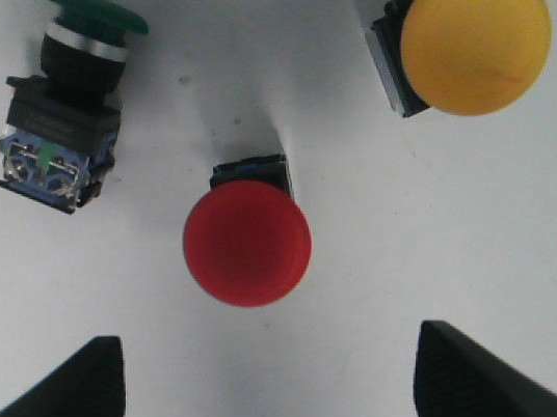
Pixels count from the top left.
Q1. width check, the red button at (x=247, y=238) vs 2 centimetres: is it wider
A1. yes

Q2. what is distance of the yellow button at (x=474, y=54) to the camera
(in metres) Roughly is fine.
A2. approximately 0.13 metres

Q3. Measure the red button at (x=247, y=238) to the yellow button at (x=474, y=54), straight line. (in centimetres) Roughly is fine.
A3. approximately 8 centimetres

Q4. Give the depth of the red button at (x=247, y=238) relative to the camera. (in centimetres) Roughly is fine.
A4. approximately 15 centimetres

